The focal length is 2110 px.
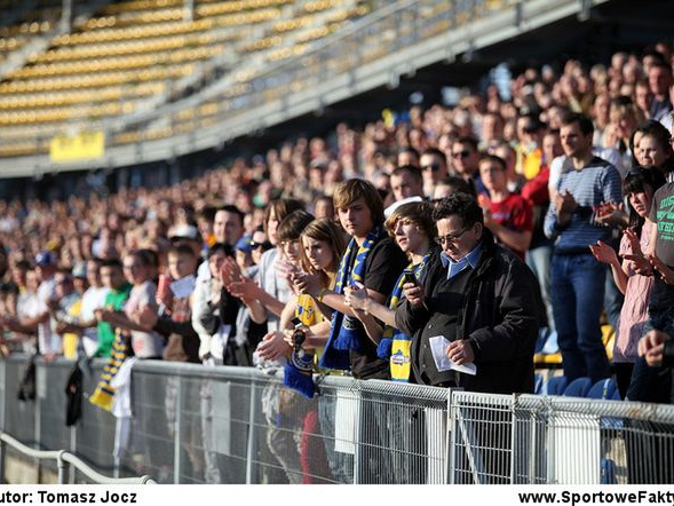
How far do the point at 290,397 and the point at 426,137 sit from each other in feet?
38.0

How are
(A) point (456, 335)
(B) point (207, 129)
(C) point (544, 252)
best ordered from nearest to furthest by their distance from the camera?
1. (A) point (456, 335)
2. (C) point (544, 252)
3. (B) point (207, 129)

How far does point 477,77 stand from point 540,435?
25402mm

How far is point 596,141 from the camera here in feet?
52.6

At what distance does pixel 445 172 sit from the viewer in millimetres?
14080

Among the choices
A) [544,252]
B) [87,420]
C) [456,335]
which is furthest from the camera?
[87,420]

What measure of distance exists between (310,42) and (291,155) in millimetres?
15045

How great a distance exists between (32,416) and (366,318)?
29.4ft

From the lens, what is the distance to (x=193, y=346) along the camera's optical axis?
1481 cm

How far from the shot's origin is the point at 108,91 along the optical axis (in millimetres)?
59279

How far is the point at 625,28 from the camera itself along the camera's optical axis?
27.1 meters

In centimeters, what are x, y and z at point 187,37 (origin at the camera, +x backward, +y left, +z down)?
(-5808, 413, -594)

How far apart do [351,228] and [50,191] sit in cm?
4779

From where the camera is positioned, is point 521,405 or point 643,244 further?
point 643,244

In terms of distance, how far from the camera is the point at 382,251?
34.4ft

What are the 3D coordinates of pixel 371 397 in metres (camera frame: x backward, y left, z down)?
(-9.21, -0.15, 0.63)

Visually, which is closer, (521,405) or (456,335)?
(521,405)

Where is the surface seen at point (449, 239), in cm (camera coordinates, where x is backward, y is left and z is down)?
(-920, -49, -6)

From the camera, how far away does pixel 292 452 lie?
33.9ft

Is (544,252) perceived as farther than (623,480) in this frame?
Yes

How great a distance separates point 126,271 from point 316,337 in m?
5.62

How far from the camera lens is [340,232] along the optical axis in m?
11.0

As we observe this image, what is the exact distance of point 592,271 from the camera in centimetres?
1176
